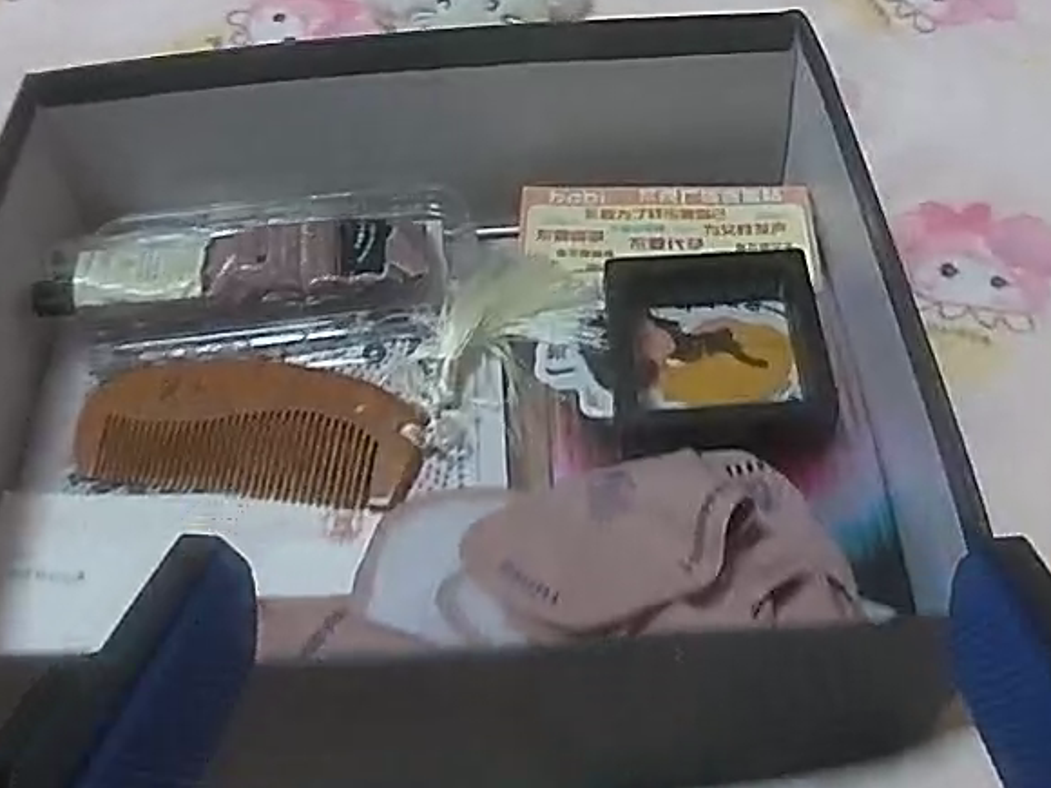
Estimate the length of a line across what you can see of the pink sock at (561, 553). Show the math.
True size: about 13.4 cm
Endpoints: (360, 569), (828, 532)
Size in the image = sqrt((828 - 360)^2 + (569 - 532)^2) = 469 px
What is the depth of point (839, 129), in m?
0.361
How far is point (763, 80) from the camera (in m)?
0.408
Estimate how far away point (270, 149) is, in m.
0.411
